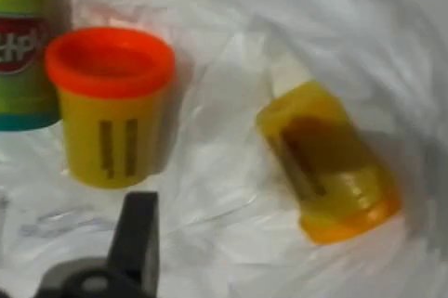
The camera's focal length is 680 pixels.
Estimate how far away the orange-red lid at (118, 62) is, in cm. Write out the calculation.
True size ≈ 4.9 cm
Edge pixels: (46, 62), (174, 62)
Apparent size = 174 − 46 = 128 px
Depth = focal length × true size / apparent size = 680 × 4.9 / 128 = 26.0 cm
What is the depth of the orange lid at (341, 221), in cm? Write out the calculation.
True size ≈ 4.0 cm
Edge pixels: (305, 232), (402, 205)
Apparent size = √((402 − 305)² + (232 − 205)²) = 101 px
Depth = focal length × true size / apparent size = 680 × 4.0 / 101 = 26.9 cm
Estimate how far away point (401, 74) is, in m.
0.216
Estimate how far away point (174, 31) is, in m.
0.283
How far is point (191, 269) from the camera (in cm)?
33.3
